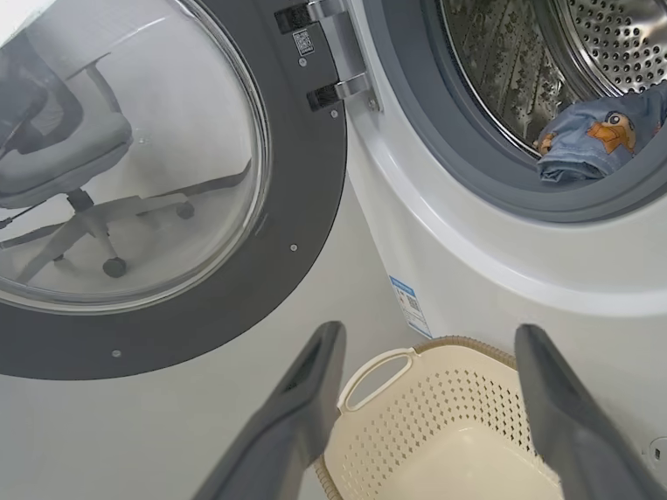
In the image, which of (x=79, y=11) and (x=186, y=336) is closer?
(x=79, y=11)

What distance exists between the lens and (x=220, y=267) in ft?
1.651

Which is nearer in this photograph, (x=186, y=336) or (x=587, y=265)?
(x=587, y=265)

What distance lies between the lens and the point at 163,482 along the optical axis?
652 mm

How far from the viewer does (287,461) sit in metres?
0.070

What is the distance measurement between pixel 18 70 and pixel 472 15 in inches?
16.63

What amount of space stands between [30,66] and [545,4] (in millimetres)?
539

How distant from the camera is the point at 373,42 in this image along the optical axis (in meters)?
0.412

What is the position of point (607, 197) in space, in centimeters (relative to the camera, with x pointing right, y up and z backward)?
(18.8, 3.7, -26.6)

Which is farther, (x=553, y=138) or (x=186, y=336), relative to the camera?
(x=186, y=336)

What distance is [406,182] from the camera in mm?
482

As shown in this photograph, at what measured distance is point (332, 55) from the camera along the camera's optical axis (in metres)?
0.436

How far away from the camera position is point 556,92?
1.648 ft

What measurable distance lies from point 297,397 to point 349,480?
0.431 meters

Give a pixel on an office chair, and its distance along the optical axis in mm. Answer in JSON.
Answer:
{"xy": [60, 152], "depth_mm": 408}

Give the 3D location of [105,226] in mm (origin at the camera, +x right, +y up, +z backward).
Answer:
(-207, 21, -445)

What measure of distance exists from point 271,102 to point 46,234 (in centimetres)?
23.3

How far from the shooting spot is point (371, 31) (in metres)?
0.404
